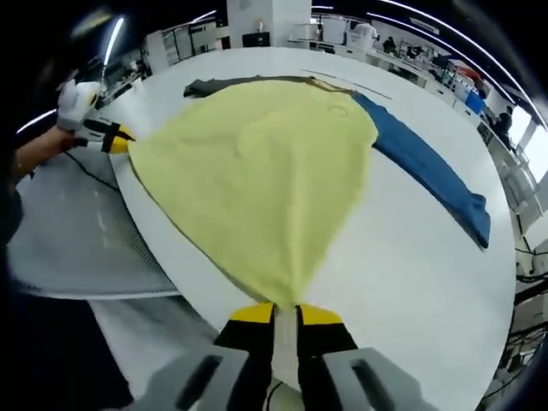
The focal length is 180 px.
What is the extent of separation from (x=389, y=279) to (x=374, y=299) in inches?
0.88

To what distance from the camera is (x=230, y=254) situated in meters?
0.141

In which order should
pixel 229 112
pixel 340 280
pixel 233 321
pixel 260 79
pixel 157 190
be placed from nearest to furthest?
pixel 233 321 → pixel 340 280 → pixel 157 190 → pixel 229 112 → pixel 260 79

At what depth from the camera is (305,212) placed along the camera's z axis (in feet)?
0.515

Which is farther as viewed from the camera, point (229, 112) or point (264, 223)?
point (229, 112)

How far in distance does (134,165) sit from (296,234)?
27.3 cm

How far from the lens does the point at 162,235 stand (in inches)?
5.94

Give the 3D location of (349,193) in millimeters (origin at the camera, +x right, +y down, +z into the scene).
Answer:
(66, -25, 167)

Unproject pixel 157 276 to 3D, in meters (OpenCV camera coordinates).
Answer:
(-0.119, 0.053, 0.136)

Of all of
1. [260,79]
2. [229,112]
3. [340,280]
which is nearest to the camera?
[340,280]

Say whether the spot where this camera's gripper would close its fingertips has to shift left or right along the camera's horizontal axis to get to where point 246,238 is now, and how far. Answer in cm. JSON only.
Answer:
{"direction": "left", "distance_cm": 4.1}

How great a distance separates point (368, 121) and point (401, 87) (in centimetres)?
50.2

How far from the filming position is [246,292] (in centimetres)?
12.7

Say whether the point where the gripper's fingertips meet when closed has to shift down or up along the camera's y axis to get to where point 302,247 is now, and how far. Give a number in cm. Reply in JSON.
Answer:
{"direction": "up", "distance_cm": 3.4}

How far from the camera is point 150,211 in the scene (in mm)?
165

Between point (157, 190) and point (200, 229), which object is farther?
point (157, 190)

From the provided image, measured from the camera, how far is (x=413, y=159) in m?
0.203

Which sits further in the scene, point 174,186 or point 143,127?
point 143,127

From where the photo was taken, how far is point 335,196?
0.543ft

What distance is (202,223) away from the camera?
156 millimetres

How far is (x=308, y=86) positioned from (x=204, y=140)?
26.3 cm

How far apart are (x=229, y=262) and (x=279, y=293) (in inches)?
1.85

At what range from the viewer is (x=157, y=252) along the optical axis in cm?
14.2

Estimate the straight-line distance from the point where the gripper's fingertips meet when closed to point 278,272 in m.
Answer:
0.021

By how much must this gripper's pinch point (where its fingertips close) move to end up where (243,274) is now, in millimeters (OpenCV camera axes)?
(-41, -13, 6)

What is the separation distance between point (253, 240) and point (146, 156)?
0.232 meters

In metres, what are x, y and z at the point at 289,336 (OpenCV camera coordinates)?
(0.005, 0.084, 0.110)
